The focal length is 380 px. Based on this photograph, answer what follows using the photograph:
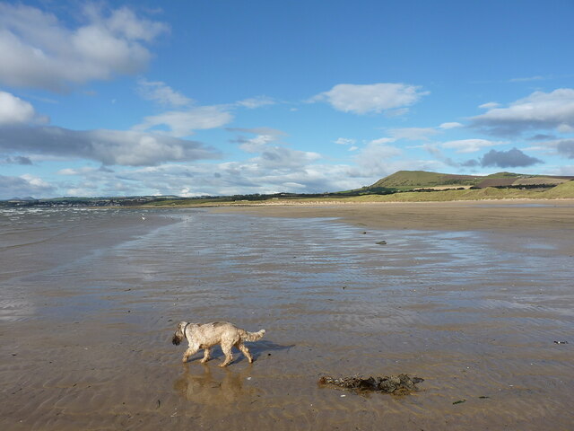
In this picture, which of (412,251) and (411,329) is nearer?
(411,329)

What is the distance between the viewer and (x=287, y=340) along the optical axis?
28.9 feet

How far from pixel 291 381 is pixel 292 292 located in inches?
240

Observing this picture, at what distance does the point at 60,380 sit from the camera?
22.9 ft

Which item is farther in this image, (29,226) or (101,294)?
(29,226)

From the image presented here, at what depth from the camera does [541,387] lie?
6.52 m

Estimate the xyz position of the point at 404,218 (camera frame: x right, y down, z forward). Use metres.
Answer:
(14.84, 0.40, 48.72)

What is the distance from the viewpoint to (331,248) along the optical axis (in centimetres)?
2347

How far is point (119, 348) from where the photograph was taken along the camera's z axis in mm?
8422

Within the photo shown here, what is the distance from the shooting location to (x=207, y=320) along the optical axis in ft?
33.9

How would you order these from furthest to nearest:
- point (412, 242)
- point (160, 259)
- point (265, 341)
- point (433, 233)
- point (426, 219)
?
point (426, 219)
point (433, 233)
point (412, 242)
point (160, 259)
point (265, 341)

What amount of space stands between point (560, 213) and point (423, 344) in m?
50.4

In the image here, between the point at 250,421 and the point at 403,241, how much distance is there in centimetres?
2176

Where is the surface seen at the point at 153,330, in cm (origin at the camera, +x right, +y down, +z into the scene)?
(-328, 284, 948)

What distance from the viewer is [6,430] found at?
18.2 feet

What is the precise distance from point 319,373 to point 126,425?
10.9 ft

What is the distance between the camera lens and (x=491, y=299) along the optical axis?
467 inches

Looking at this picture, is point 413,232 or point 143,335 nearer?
point 143,335

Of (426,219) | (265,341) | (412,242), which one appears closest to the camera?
(265,341)

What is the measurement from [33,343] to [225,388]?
5.05 meters

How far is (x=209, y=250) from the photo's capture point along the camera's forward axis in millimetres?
23453

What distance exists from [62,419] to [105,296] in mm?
7429

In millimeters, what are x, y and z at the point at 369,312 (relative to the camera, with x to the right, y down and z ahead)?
(2274, 2696, 10648)
